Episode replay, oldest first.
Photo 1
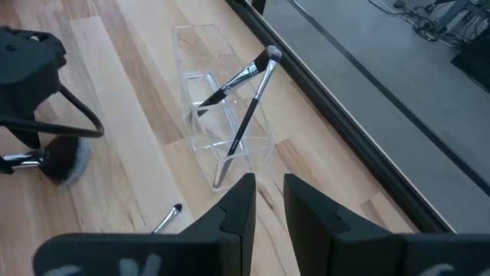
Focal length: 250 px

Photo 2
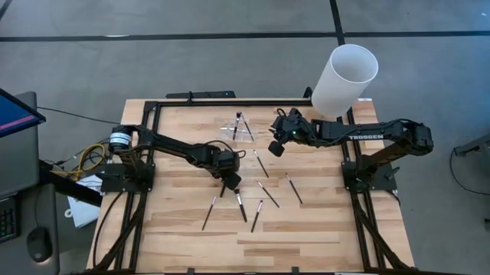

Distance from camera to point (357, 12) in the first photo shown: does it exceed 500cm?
no
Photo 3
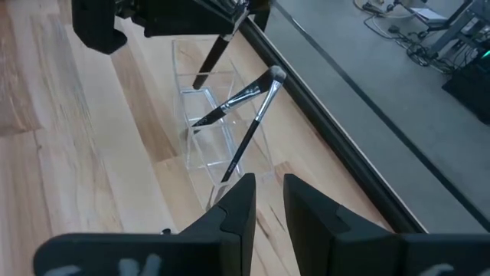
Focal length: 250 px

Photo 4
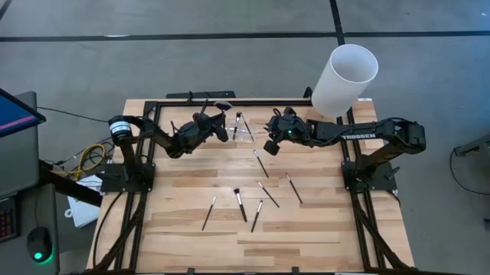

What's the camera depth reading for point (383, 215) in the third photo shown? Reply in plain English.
Depth: 30.2cm.
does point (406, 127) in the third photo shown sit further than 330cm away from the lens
no
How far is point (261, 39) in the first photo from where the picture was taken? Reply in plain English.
The camera is 42.7cm from point (261, 39) in the first photo.
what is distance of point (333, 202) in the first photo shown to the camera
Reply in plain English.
I'd say 7.6cm.
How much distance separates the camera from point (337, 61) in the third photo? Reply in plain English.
The camera is 198.8cm from point (337, 61) in the third photo.
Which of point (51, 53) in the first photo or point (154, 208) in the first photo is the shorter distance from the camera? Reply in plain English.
The nearer one is point (51, 53) in the first photo.
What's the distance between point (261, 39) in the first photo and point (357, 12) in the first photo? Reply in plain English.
~228.3cm
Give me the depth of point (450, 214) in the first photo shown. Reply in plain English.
Looks like 128.0cm.
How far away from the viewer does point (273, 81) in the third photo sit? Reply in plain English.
Looks like 22.3cm.
